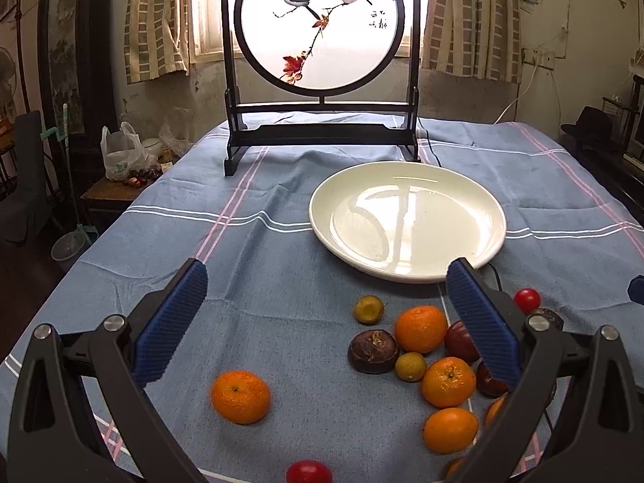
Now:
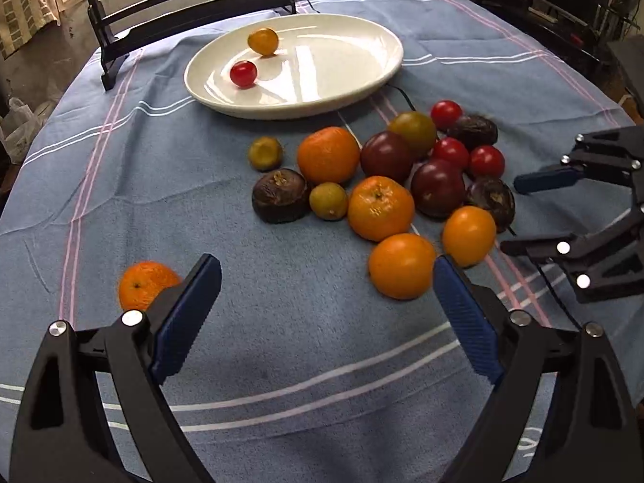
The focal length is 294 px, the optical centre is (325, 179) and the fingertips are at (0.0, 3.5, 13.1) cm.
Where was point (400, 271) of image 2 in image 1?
[446, 435]
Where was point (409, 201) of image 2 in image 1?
[472, 383]
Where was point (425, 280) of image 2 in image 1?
[462, 445]
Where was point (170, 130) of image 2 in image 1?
[285, 252]
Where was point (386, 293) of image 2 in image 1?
[430, 446]
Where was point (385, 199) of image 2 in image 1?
[455, 379]
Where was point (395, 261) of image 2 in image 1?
[446, 427]
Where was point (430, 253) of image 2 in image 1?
[474, 427]
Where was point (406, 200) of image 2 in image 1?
[470, 382]
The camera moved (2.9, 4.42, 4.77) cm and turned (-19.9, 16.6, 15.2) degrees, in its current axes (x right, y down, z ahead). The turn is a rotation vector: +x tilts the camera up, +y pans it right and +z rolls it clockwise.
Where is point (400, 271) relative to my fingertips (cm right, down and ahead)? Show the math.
In image 1: (446, 435)
Lens distortion: too large to triangulate
Depth by eye ~ 14.6 cm
Right of the camera ~ 3.9 cm
Down from the camera ~ 4.8 cm
From the fingertips = (right, down, depth) - fingertips = (3.9, 4.8, 14.6) - (0.0, 3.5, 13.1) = (3.9, 1.3, 1.5) cm
Between the fingers? maybe
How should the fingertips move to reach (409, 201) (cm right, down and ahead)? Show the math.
In image 1: (472, 383)
Lens distortion: too large to triangulate
Depth by eye ~ 18.0 cm
Right of the camera = (x - centre x) * depth / focal length = (409 - 325) * 18.0 / 294 = 5.1 cm
Down from the camera = (y - centre y) * depth / focal length = (201 - 179) * 18.0 / 294 = 1.3 cm
From the fingertips = (right, down, depth) - fingertips = (5.1, 1.3, 18.0) - (0.0, 3.5, 13.1) = (5.1, -2.2, 4.9) cm
Between the fingers? no
